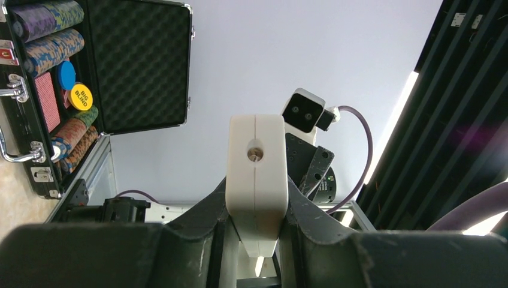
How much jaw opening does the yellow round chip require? It's about 4.6 cm across.
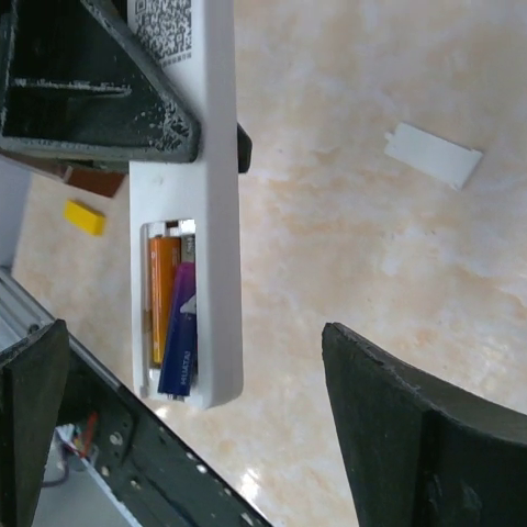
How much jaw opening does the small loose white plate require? It's about 2.5 cm across.
